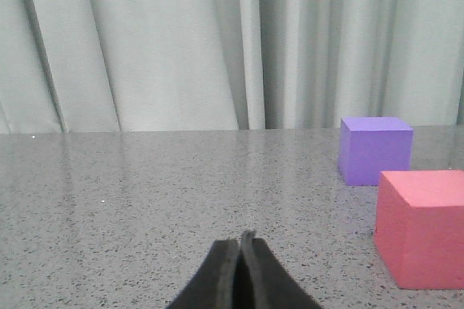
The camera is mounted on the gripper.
would the purple cube near 375,149 be more than 10 centimetres across
Answer yes or no. no
From where this photo was taken, how far away is the pinkish-red cube near 437,228 in centimetres? about 23.7 centimetres
Estimate how far from the lens the purple cube near 375,149 is. (Unit: centimetres) about 39.9 centimetres
